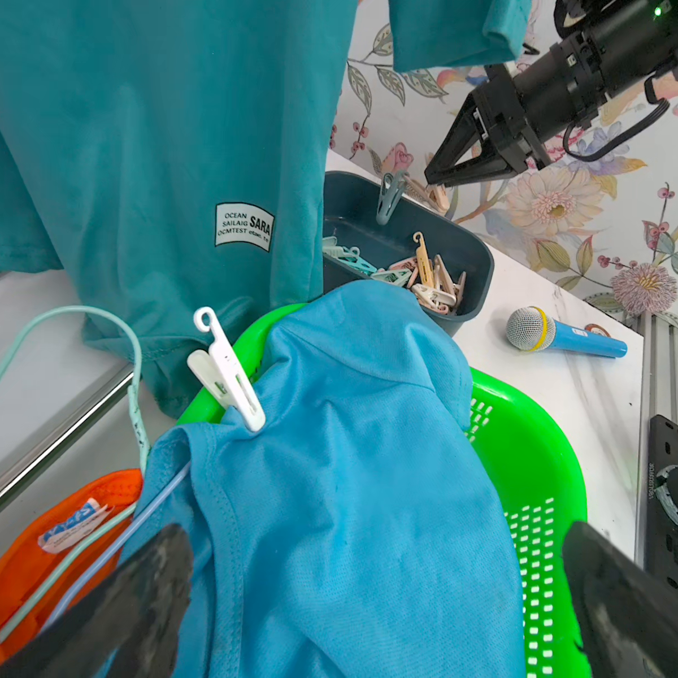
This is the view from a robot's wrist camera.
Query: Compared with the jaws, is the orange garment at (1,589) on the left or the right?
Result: left
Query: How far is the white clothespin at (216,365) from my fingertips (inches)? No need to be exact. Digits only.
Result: 6
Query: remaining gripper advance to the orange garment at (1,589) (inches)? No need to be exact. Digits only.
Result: 1
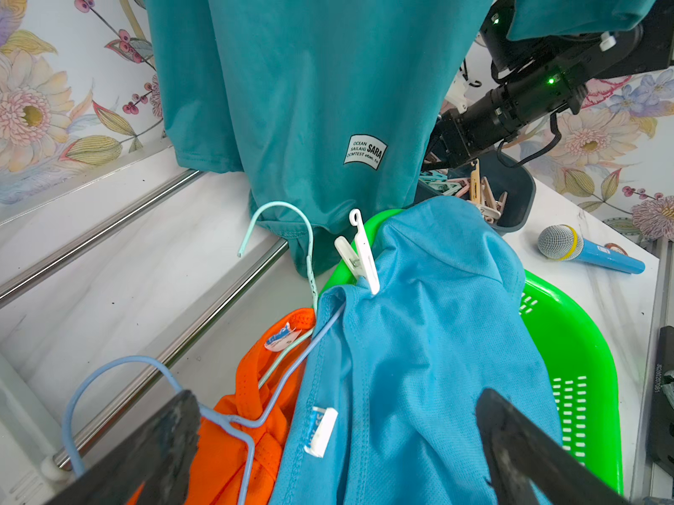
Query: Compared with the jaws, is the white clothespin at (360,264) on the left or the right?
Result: right
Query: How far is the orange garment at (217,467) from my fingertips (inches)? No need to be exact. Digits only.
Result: 5
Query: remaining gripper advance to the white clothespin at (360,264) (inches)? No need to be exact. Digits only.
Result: 6
